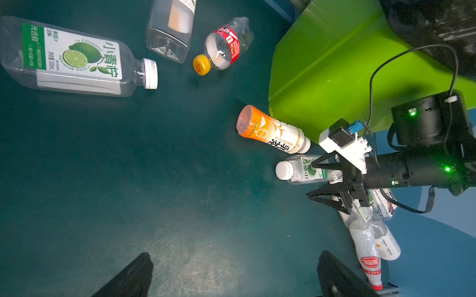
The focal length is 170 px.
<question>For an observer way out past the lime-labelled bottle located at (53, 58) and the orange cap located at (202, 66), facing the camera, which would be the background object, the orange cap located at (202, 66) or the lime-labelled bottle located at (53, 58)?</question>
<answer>The lime-labelled bottle.</answer>
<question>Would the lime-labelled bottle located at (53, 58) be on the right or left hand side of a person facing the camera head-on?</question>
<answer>Right.</answer>
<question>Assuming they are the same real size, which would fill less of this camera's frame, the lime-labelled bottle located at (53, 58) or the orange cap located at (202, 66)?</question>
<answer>The orange cap.</answer>
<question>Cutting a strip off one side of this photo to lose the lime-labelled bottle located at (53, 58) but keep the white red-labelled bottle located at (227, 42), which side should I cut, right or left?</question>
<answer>Left.</answer>
